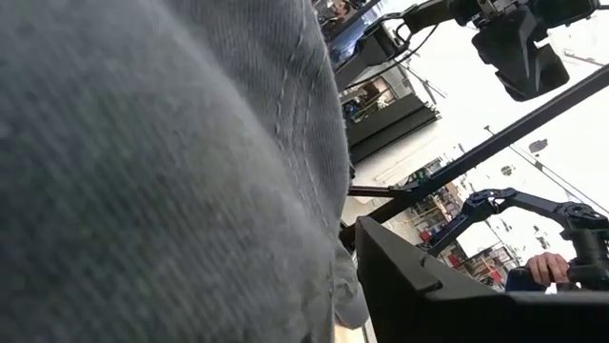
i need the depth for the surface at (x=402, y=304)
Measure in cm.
Maybe 6.7 cm.
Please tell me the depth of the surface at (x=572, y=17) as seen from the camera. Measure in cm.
Close to 33.8 cm.
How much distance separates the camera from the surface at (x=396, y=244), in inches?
Roughly 3.2 in.
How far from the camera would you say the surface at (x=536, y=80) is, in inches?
Depth: 13.6 in.
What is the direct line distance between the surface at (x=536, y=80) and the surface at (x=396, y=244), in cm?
37.8 cm
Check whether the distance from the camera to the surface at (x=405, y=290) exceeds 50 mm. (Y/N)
Y
